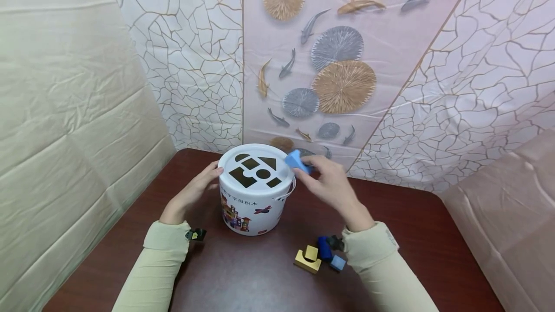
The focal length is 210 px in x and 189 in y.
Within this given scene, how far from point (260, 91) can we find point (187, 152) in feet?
1.430

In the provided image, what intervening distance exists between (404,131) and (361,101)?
167 millimetres

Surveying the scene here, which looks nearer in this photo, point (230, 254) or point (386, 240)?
point (386, 240)

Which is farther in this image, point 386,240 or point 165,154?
point 165,154

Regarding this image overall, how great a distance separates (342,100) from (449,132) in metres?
0.306

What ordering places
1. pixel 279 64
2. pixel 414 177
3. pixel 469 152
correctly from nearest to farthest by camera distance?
1. pixel 279 64
2. pixel 469 152
3. pixel 414 177

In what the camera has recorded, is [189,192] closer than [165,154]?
Yes

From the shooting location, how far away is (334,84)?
1.683 feet

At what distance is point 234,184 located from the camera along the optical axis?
45.5cm

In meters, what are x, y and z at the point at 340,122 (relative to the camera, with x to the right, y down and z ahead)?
(0.193, -0.107, 0.601)

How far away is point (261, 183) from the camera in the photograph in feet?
1.531

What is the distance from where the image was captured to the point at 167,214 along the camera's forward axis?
43.8 cm

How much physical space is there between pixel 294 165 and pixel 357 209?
0.150 meters

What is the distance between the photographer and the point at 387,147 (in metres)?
0.639

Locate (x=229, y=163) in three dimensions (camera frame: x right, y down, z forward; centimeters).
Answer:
(-10.4, 2.1, 50.0)

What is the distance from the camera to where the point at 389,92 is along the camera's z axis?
1.678 ft

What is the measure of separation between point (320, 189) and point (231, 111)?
1.328 feet

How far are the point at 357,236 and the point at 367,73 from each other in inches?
15.42

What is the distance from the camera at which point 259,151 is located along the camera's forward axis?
544 millimetres

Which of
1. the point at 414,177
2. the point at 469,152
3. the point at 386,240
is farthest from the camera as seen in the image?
the point at 414,177

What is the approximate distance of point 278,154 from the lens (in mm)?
541

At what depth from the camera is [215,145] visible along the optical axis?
2.591ft

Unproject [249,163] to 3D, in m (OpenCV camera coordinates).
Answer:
(-0.056, 0.021, 0.511)
